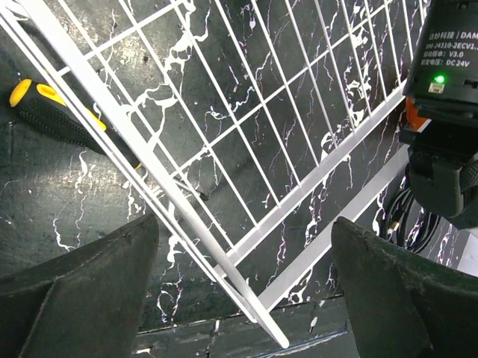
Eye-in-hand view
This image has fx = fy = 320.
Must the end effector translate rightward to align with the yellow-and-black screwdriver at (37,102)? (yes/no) no
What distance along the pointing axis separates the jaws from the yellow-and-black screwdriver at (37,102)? 65 millimeters
